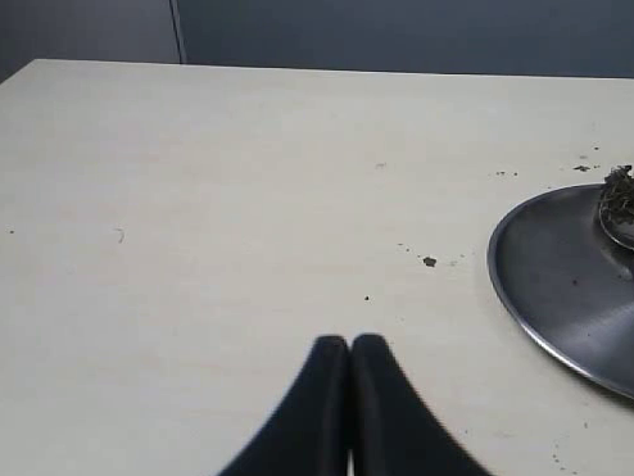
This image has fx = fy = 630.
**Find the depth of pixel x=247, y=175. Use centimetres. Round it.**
Somewhere near 50 centimetres.

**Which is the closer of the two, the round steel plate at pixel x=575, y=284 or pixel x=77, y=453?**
Going with pixel x=77, y=453.

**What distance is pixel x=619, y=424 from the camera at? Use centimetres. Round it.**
I'd say 31 centimetres.

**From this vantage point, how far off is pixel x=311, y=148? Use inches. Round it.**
I'd say 21 inches.

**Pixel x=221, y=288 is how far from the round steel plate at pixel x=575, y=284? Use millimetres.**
218 millimetres or so.

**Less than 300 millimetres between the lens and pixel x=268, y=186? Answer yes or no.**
No

